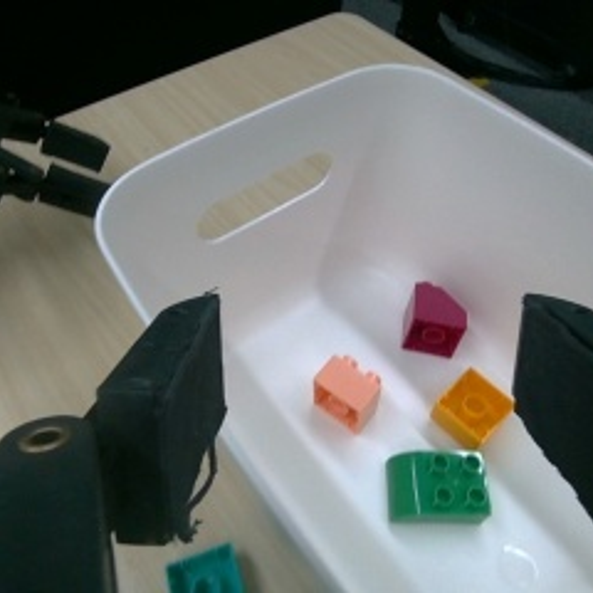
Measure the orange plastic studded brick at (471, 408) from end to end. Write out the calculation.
True span ≈ 3.5 cm
Opposite edges: (449, 434), (492, 386)
Span in the image = √((492 − 449)² + (434 − 386)²) = 64 px
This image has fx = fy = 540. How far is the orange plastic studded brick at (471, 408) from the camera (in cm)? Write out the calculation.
Depth = focal length × true span / span in the image = 540 × 3.5 / 64 = 29.5 cm
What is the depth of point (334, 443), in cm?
29.8
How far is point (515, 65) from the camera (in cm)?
168.3
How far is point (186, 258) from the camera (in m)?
0.27
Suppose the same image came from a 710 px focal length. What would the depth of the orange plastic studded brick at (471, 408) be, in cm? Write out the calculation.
Depth = focal length × true span / span in the image = 710 × 3.5 / 64 = 38.8 cm
